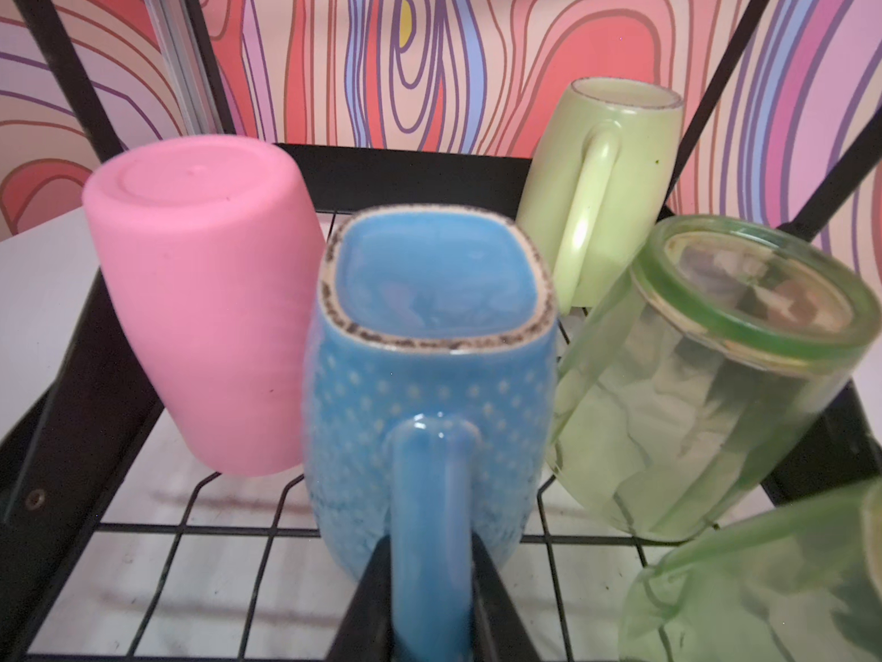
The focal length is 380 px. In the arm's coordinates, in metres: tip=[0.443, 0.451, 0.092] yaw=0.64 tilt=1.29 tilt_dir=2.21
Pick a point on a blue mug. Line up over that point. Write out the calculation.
Blue mug: pixel (431, 369)
Going straight down, the gripper lands at: (418, 556)
Error right in the image: about 0.001 m
Error up in the image: about 0.013 m
Image right, in the arm's axes = (cos(yaw), sin(yaw)) = (cos(0.64), sin(0.64)) = (0.802, 0.597)
Image up, in the arm's axes = (-sin(yaw), cos(yaw)) = (-0.597, 0.802)
Move = error right * image right + error up * image up = 0.001 * (0.802, 0.597) + 0.013 * (-0.597, 0.802) = (-0.007, 0.011) m
Target = tip + move = (0.443, 0.451) + (-0.007, 0.011) = (0.436, 0.462) m
Length of the move = sqrt((-0.007)^2 + 0.011^2) = 0.013 m
Already lined up (within 0.02 m)? 0.013 < 0.02, so yes
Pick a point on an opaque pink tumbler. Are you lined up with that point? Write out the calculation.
Opaque pink tumbler: pixel (204, 225)
Going straight down, the gripper lands at: (418, 556)
Error right in the image: about -0.056 m
Error up in the image: about 0.057 m
Image right, in the arm's axes = (cos(yaw), sin(yaw)) = (cos(0.64), sin(0.64)) = (0.802, 0.597)
Image up, in the arm's axes = (-sin(yaw), cos(yaw)) = (-0.597, 0.802)
Move = error right * image right + error up * image up = -0.056 * (0.802, 0.597) + 0.057 * (-0.597, 0.802) = (-0.079, 0.012) m
Target = tip + move = (0.443, 0.451) + (-0.079, 0.012) = (0.364, 0.463) m
Length of the move = sqrt((-0.079)^2 + 0.012^2) = 0.080 m
Lined up (within 0.02 m)? 0.080 >= 0.02, so no
